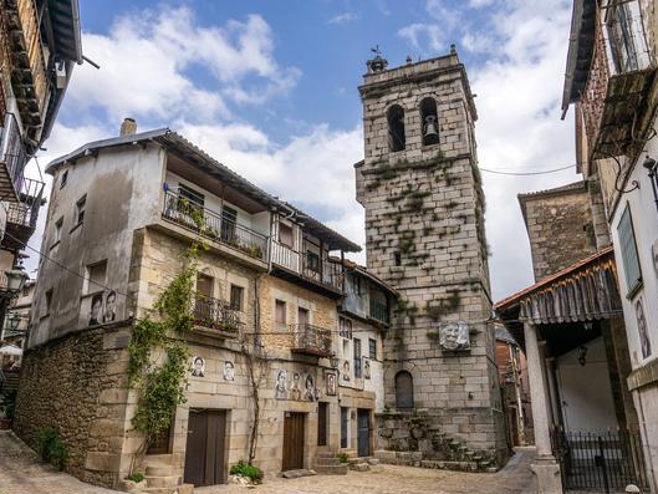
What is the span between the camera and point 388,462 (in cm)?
2141

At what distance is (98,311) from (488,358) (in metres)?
15.6

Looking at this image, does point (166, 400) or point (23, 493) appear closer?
point (23, 493)

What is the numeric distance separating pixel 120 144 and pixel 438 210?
14.3 metres

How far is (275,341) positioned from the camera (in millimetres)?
16985

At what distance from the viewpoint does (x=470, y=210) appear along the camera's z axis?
23581 millimetres

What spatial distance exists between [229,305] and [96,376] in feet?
12.8

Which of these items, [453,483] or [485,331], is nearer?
[453,483]

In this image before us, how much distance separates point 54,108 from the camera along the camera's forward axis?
43.5 feet

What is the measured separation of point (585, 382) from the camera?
16.2 meters

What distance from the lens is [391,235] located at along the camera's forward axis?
24749 mm

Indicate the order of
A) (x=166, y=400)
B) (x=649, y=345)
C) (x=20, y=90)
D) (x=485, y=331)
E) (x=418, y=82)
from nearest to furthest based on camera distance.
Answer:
(x=649, y=345), (x=20, y=90), (x=166, y=400), (x=485, y=331), (x=418, y=82)

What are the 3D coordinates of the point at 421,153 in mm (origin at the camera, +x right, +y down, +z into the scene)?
(4515, -4562, 25302)

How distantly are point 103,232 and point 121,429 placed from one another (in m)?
5.76

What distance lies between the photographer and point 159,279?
13727mm

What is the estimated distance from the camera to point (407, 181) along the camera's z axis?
82.5 ft

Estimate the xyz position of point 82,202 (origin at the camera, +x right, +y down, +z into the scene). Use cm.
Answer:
(-782, -142, 1664)

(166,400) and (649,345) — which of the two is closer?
(649,345)

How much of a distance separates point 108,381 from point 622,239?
1161 cm

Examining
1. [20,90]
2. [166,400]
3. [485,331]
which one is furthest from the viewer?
[485,331]

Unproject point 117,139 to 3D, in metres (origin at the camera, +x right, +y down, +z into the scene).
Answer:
(-6.23, -3.16, 15.47)

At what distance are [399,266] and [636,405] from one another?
1610cm

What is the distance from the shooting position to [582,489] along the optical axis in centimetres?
1160
